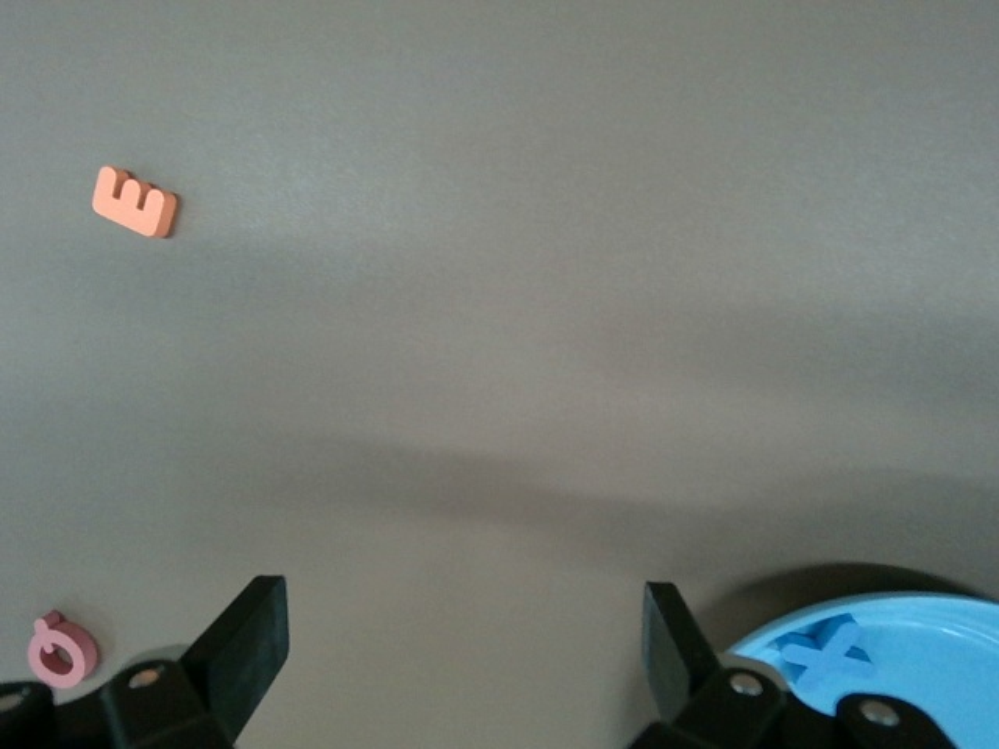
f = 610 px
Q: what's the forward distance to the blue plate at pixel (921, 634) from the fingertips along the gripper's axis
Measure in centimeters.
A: Around 7.0 cm forward.
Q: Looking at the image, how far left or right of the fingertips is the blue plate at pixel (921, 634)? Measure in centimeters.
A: Roughly 17.5 cm to the right.
